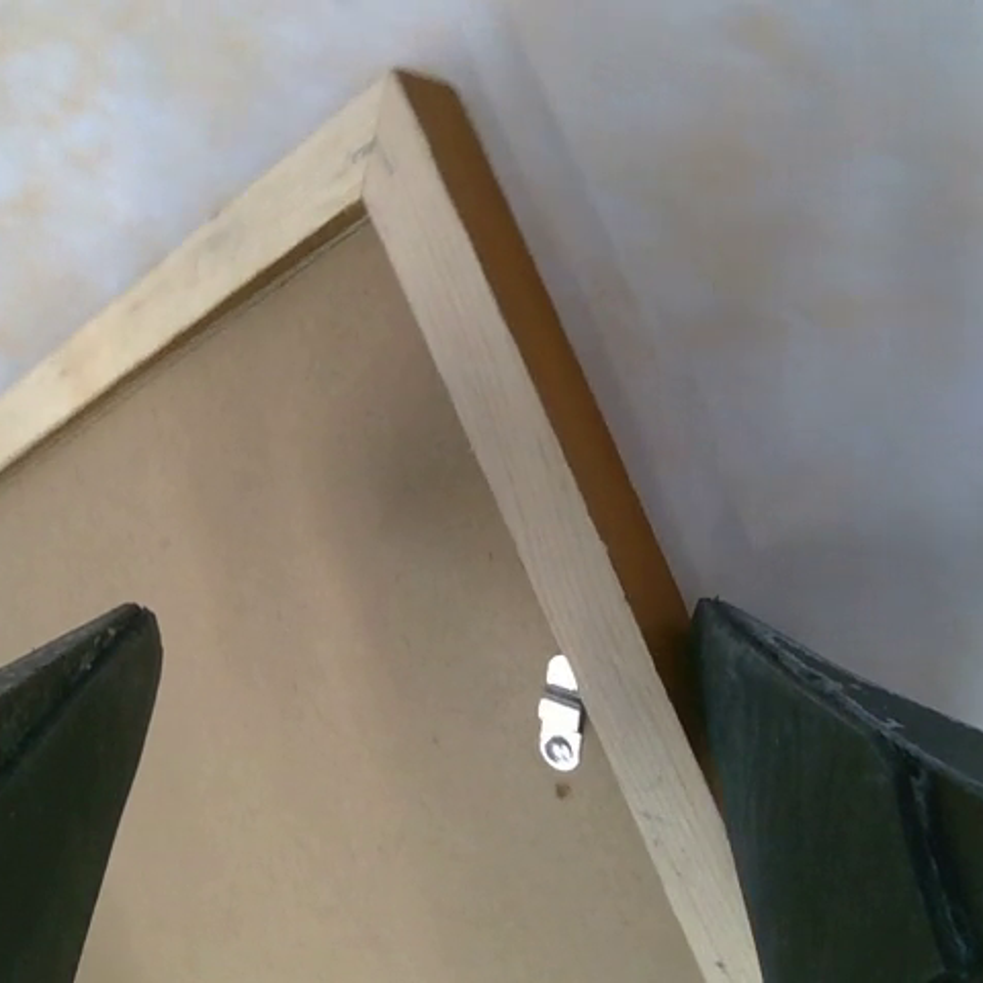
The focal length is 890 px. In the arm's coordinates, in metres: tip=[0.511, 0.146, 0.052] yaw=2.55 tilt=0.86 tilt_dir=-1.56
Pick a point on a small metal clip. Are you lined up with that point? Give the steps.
Small metal clip: pixel (562, 705)
Spot straight below the gripper: (491, 585)
Gap right in the picture: about 0.015 m
Gap up in the picture: about -0.021 m
Picture right, in the arm's axes = (cos(yaw), sin(yaw)) = (cos(2.55), sin(2.55)) = (-0.830, 0.558)
Picture up, in the arm's axes = (-sin(yaw), cos(yaw)) = (-0.558, -0.830)
Move = gap right * picture right + gap up * picture up = 0.015 * (-0.830, 0.558) + (-0.021) * (-0.558, -0.830) = (-0.001, 0.026) m
Goal = tip + move = (0.511, 0.146) + (-0.001, 0.026) = (0.510, 0.172) m
Distance to move = sqrt((-0.001)^2 + 0.026^2) = 0.026 m
Lined up (within 0.02 m)? 0.026 >= 0.02, so no
